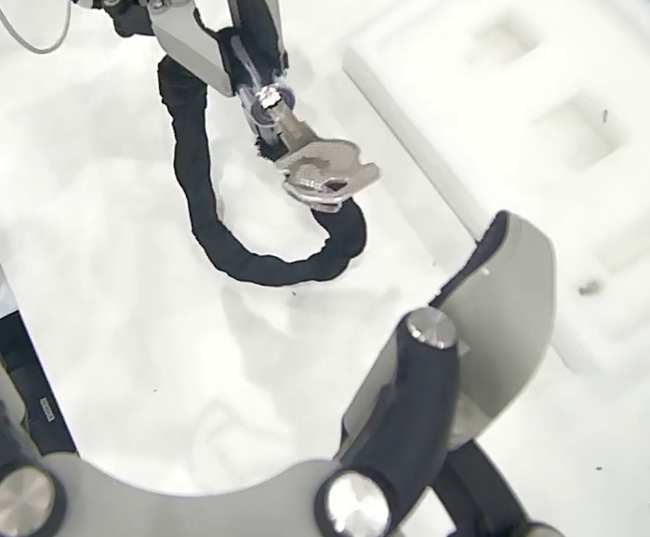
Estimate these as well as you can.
How far away does the point at (326, 31) sit from the point where this was shot? Tell me briefly.
Answer: Approximately 408mm.
How far away does the point at (275, 534) sit from the point where this was shot? Tell me briefly.
Answer: Approximately 61mm.
How far away does the point at (640, 81) sit from the point where this was shot? Tell me briefly.
Answer: Approximately 369mm.
How far away does the point at (218, 110) sit from the point where this was shot? Tell me briefly.
Answer: Approximately 399mm.
How far away does the point at (249, 411) sit from the point where this was shot? Tell me briefly.
Answer: Approximately 375mm.
How far away does the point at (630, 80) sit from the point where this was shot? Tell me briefly.
Answer: Approximately 370mm.
Please compute the straight-line distance between the point at (275, 534) and the point at (630, 80). Tell me briefly.
Answer: Best guess: 427mm.
